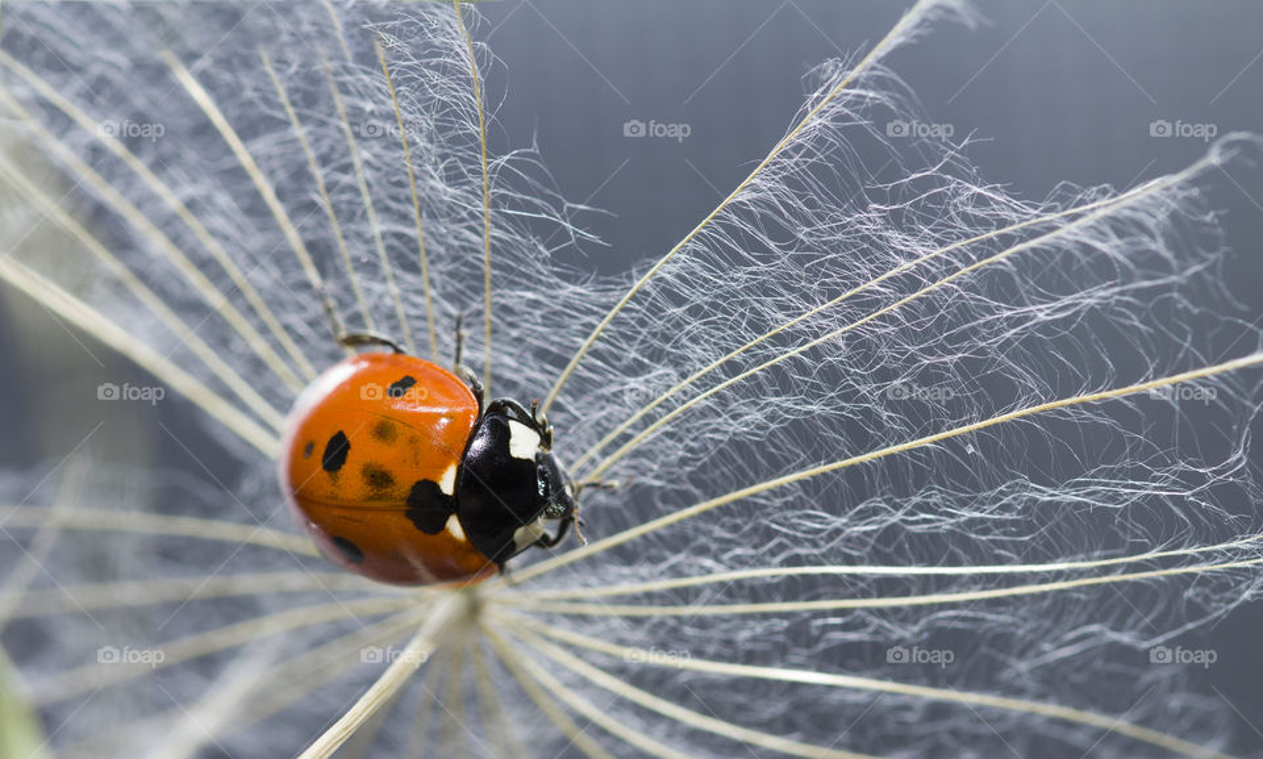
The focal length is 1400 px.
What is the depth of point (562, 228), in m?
0.031
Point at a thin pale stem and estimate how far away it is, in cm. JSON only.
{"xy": [892, 307], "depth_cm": 2.8}
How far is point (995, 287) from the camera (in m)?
0.029
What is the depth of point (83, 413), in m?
0.041
